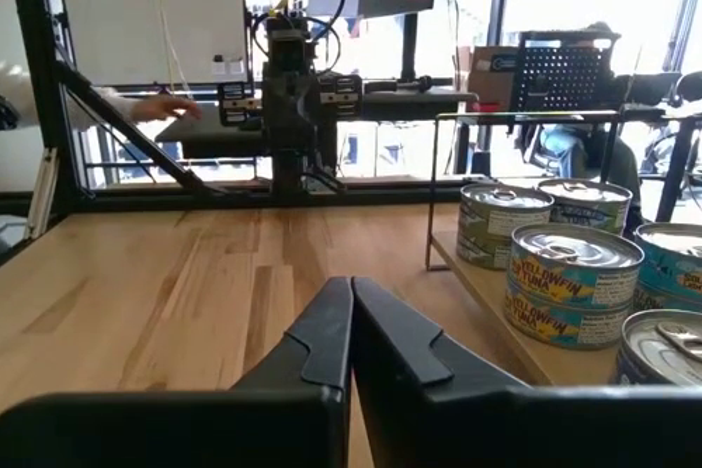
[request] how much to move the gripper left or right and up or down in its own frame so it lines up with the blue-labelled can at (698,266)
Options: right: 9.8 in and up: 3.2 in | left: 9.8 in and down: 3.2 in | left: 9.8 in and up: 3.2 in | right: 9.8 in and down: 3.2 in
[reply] right: 9.8 in and down: 3.2 in
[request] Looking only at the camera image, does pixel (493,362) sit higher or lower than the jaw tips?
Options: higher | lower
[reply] lower
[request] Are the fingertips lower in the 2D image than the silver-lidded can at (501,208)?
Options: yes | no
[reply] yes
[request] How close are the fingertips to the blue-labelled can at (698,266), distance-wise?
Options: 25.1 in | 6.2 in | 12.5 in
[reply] 12.5 in
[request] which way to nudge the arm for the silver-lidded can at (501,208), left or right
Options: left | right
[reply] right
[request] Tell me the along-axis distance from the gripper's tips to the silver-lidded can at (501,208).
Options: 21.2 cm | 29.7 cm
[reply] 29.7 cm
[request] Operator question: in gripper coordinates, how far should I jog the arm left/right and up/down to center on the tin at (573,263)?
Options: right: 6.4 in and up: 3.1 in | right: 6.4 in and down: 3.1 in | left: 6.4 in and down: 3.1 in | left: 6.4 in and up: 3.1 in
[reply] right: 6.4 in and down: 3.1 in
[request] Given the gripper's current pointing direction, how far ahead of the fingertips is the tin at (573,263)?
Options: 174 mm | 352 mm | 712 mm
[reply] 174 mm
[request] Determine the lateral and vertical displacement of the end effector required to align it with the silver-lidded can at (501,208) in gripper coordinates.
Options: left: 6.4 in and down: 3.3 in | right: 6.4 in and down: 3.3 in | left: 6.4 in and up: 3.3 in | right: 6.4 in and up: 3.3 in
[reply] right: 6.4 in and down: 3.3 in
